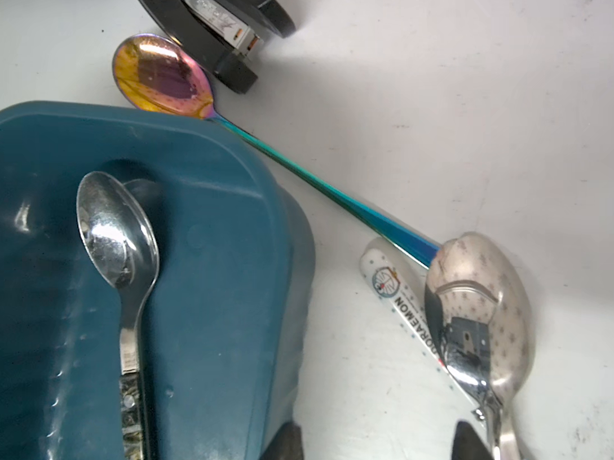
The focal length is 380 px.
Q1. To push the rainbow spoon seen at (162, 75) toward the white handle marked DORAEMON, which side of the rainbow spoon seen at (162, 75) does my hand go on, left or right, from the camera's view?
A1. Left.

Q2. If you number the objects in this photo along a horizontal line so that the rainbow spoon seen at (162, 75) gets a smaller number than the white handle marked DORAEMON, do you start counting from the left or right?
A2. Left.

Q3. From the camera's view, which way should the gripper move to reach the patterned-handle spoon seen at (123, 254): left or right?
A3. Left.

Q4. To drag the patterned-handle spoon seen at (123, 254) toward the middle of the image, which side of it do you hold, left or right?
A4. Right.

